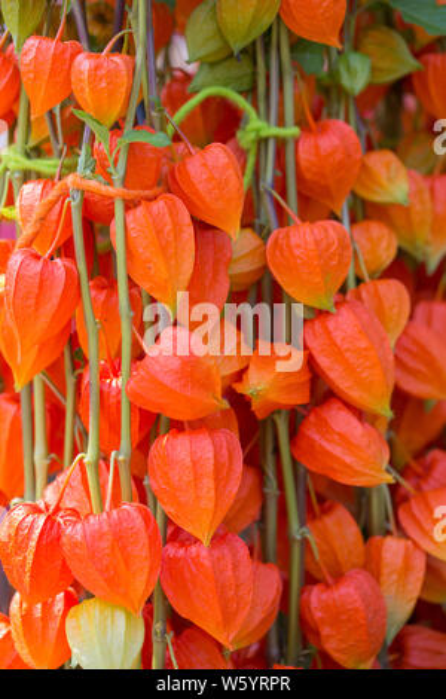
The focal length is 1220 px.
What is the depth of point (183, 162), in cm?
63.8
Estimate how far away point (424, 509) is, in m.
0.730
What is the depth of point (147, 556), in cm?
59.3
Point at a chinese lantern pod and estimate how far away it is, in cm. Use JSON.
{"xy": [196, 478], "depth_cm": 61.2}
